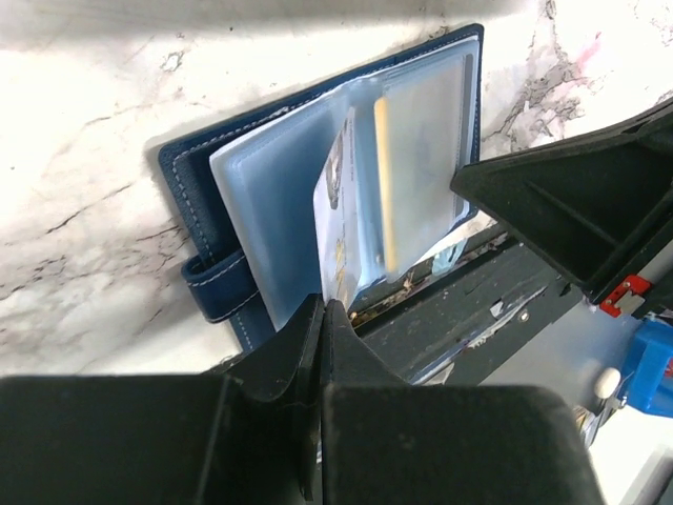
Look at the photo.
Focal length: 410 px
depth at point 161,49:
11.6 centimetres.
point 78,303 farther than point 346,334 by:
2.2 centimetres.
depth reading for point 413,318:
25.6 centimetres.
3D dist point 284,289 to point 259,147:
5.4 centimetres.
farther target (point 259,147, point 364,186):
Point 364,186.
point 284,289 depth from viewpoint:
15.5 centimetres.
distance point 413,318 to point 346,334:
15.8 centimetres.
